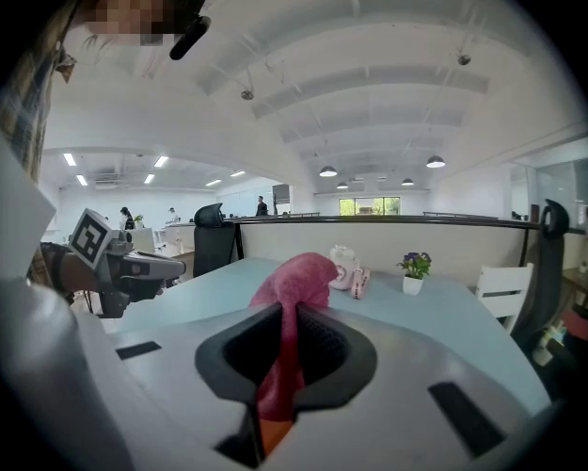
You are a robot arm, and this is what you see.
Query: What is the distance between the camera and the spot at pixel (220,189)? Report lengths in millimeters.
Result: approx. 5589 millimeters
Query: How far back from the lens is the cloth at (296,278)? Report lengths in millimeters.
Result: approx. 108 millimeters
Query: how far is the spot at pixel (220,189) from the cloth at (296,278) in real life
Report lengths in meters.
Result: approx. 6.667 meters
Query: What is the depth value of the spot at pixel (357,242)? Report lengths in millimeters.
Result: approx. 639 millimeters
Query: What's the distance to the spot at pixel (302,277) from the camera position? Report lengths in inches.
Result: approx. 4.3 inches
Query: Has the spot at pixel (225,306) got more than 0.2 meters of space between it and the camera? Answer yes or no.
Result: yes
